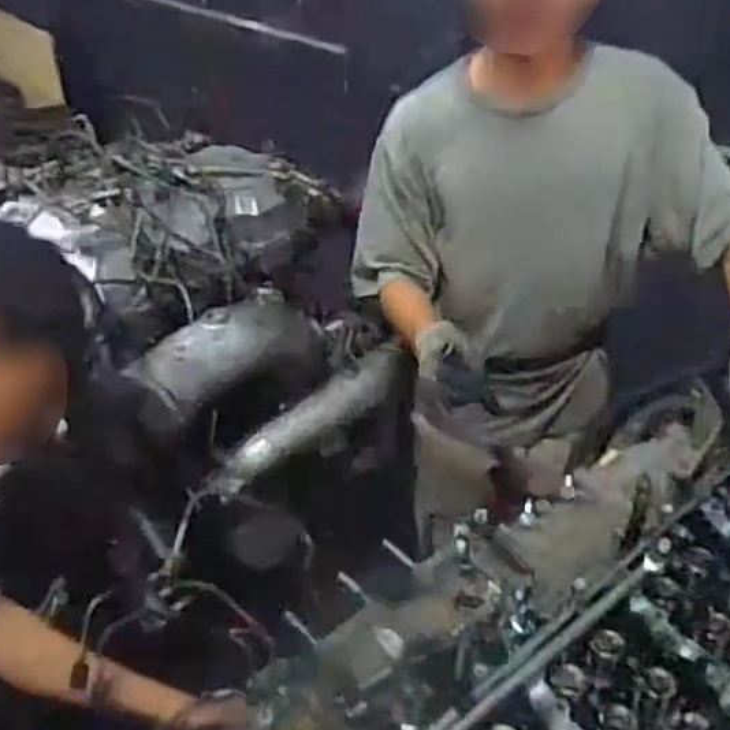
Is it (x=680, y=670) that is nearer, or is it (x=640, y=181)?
(x=680, y=670)

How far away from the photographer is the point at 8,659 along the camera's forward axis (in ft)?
3.143

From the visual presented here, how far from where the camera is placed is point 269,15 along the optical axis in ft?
8.526

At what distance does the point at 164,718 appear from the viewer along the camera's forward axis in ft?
3.103

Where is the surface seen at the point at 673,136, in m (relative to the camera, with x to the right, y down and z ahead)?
(0.431, -0.320, 1.232)

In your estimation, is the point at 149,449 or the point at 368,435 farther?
the point at 368,435

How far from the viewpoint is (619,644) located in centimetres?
85.6

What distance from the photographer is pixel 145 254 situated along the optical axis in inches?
55.40

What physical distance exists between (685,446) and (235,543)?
0.717m

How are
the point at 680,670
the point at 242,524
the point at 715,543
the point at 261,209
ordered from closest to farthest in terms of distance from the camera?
the point at 680,670 → the point at 715,543 → the point at 242,524 → the point at 261,209

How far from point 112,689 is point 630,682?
1.903 feet

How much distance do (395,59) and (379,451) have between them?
133.2 cm

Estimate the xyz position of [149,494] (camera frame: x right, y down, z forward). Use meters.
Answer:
(-0.323, 0.194, 1.193)

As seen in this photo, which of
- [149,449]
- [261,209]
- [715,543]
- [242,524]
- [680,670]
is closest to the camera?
[680,670]

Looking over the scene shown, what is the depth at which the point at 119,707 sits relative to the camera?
93.9 centimetres

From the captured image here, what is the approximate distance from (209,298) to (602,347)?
0.665 meters

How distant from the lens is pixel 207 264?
1417mm

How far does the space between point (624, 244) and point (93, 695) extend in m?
1.002

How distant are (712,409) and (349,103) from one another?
152.1 cm

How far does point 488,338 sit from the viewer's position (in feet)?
4.656

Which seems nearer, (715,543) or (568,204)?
(715,543)

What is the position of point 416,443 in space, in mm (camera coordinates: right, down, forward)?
(87, 145, 1486)

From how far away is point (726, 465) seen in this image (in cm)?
106.0
